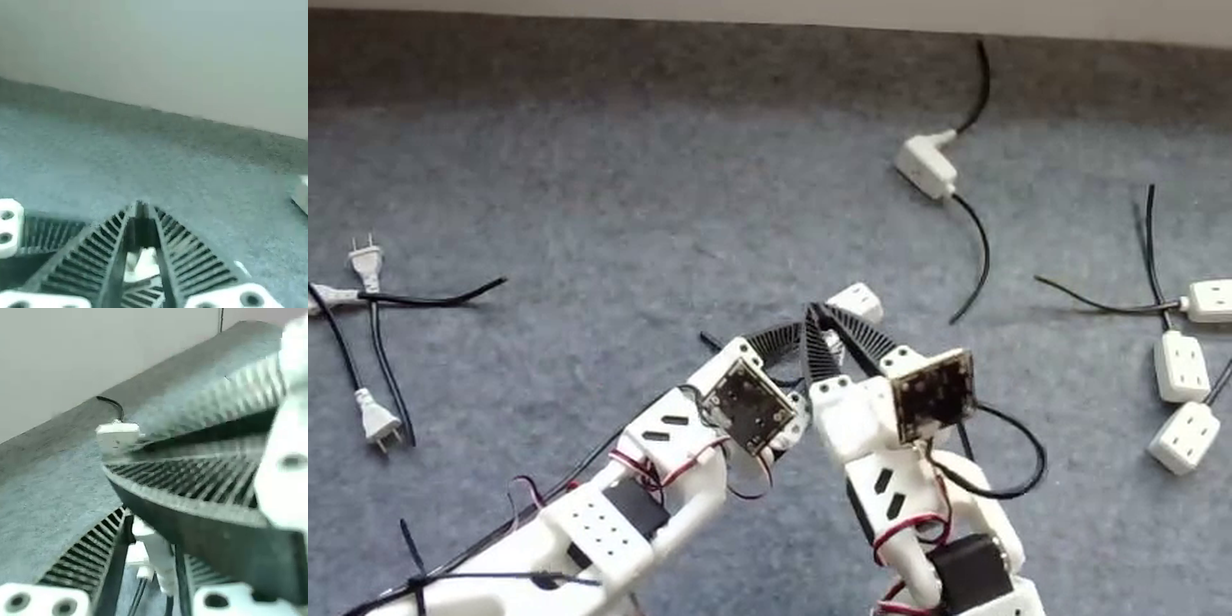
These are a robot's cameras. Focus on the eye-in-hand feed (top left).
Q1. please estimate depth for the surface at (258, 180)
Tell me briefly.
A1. Estimated at 43.6 centimeters.

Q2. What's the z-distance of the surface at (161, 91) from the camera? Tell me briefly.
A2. About 61.0 centimeters.

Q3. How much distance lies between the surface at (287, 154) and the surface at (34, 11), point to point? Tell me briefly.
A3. Close to 58.1 centimeters.

